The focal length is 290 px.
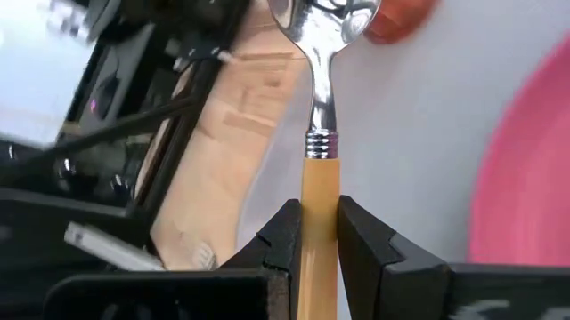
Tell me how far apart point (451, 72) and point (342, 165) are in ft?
0.31

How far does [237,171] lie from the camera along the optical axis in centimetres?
32.9

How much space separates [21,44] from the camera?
202.9 centimetres

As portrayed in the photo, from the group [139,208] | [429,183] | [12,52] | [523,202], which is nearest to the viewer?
[523,202]

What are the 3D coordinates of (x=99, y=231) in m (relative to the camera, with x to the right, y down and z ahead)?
(-0.274, 0.102, 0.409)

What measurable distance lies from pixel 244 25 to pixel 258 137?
222 mm

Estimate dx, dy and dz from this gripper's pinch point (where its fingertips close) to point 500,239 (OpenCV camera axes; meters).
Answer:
(0.087, 0.019, 0.026)

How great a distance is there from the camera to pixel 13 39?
2009 mm

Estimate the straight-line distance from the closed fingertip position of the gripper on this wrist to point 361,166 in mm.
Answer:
106

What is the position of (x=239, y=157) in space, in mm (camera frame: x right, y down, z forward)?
(-61, -3, 335)

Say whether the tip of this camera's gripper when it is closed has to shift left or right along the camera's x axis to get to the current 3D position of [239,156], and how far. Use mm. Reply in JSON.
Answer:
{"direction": "left", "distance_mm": 71}

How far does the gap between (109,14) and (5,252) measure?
607 mm

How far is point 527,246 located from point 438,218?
0.04 metres

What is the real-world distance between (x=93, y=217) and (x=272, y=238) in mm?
437

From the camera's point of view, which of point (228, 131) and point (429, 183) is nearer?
point (429, 183)

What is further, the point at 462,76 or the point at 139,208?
the point at 139,208

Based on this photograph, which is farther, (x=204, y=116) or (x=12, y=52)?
(x=12, y=52)

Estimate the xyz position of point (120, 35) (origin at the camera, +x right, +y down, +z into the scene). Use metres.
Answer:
(-0.494, -0.361, 0.830)

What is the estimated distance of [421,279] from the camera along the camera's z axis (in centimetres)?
4.5

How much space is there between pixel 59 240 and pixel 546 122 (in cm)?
51.8

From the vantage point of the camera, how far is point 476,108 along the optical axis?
0.16m

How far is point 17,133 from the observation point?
82.38 inches

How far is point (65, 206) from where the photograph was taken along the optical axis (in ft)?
1.26

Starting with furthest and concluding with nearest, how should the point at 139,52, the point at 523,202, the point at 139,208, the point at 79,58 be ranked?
1. the point at 79,58
2. the point at 139,52
3. the point at 139,208
4. the point at 523,202

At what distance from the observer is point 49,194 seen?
1.249 feet

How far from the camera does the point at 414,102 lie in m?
0.19

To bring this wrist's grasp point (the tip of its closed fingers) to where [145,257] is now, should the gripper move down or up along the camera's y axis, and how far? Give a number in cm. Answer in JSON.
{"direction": "down", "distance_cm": 11.8}
